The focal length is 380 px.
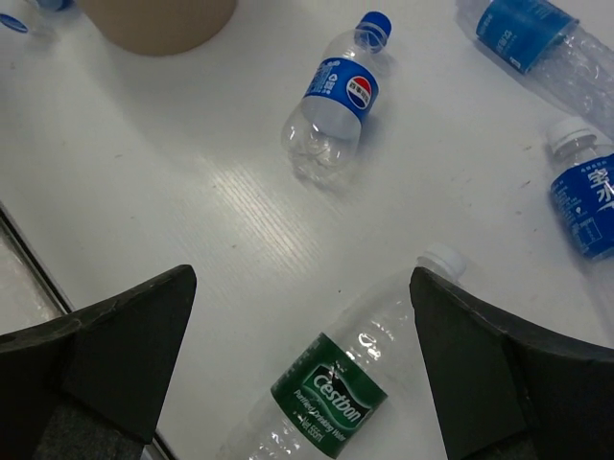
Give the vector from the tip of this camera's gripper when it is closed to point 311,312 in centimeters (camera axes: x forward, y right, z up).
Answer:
(16.2, 0.2, -5.1)

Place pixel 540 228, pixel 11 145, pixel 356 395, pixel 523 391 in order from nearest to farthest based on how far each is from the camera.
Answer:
pixel 523 391, pixel 356 395, pixel 540 228, pixel 11 145

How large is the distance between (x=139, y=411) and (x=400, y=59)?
37.3 cm

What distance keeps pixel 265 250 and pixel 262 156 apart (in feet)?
0.293

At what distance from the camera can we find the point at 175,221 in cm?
33.5

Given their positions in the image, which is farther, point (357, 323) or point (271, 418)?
point (357, 323)

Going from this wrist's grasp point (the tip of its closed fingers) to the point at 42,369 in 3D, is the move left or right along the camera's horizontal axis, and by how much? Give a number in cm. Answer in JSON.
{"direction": "left", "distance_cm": 4.4}

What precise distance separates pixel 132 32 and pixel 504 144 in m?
0.362

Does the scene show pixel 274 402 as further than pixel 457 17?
No

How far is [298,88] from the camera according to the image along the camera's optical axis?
0.369 metres

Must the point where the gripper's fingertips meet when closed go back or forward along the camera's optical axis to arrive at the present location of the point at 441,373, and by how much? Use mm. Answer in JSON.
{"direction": "back", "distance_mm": 37}

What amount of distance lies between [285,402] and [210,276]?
12.8 cm

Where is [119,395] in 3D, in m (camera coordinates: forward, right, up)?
(0.095, -0.050, -0.043)

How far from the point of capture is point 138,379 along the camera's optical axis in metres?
0.105

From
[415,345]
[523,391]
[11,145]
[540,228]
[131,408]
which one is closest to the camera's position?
[523,391]

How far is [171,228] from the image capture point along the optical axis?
13.12 inches

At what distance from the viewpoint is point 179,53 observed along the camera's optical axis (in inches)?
15.05

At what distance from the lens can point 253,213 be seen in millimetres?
335

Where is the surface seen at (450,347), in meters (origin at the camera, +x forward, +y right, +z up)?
(0.105, 0.038, -0.034)

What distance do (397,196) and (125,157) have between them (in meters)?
0.256

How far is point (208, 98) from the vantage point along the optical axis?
0.368 meters

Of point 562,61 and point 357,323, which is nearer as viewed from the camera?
point 357,323

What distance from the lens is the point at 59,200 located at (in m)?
0.343

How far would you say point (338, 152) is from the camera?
311mm

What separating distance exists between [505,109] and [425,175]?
0.350 ft

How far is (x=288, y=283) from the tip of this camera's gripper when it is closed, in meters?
0.172

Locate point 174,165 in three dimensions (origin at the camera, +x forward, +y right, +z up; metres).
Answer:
(0.350, -0.132, 0.058)
